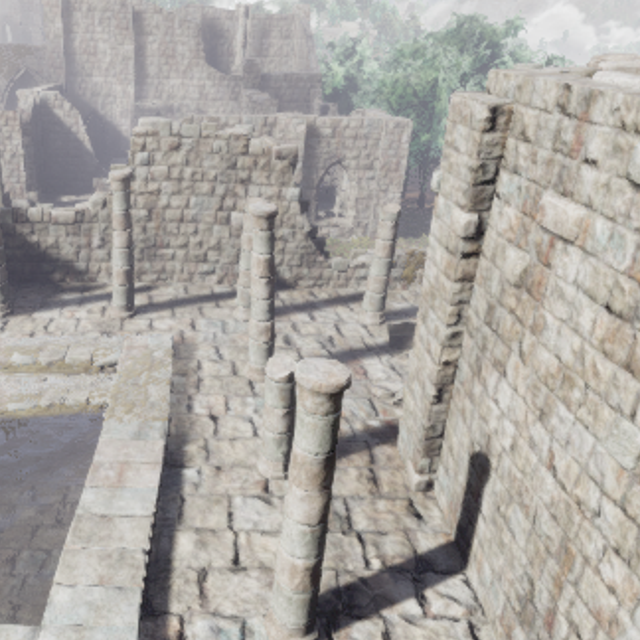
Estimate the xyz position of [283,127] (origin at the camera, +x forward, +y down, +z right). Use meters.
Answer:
(29.79, -8.93, -1.89)

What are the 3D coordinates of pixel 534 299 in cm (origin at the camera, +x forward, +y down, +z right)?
(844, -25, 256)

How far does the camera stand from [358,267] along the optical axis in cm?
2066

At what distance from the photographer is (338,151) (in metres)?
31.1

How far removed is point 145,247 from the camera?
19.0m

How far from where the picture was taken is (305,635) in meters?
8.24

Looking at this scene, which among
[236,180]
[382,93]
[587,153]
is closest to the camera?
[587,153]

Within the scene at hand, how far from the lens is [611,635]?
270 inches

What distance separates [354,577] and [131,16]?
4491 centimetres

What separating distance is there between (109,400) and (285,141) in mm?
20475

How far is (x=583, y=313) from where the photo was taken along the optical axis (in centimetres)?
750

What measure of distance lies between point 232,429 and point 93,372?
13.2 ft

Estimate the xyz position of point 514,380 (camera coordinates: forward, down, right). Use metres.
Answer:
(8.82, 0.80, 2.44)

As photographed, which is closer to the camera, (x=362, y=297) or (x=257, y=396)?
(x=257, y=396)

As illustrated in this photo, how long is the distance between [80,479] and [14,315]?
765cm

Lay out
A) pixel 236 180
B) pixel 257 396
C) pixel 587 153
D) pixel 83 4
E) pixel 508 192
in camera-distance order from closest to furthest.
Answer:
pixel 587 153 < pixel 508 192 < pixel 257 396 < pixel 236 180 < pixel 83 4

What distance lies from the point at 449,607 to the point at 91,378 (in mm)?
9108

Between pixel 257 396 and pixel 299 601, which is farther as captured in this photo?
pixel 257 396

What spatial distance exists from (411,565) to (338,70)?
2361 inches

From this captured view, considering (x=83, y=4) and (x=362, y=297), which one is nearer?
(x=362, y=297)

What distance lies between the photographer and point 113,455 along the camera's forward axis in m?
10.7

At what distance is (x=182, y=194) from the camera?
733 inches

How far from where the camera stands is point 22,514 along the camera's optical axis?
9902 mm
